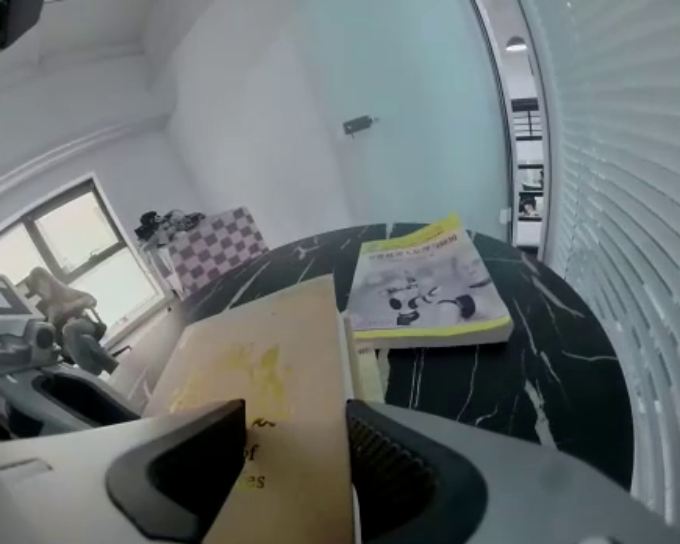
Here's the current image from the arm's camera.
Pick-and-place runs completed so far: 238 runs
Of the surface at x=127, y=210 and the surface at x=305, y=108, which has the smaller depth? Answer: surface at x=305, y=108
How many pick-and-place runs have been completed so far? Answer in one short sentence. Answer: So far, 238 runs have been completed.
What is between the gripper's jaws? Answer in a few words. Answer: A book with a tan cover
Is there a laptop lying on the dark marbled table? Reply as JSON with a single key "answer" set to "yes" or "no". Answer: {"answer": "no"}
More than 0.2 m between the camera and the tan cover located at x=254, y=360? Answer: No
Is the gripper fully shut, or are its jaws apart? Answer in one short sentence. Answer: The jaws are apart, with a gap between them.
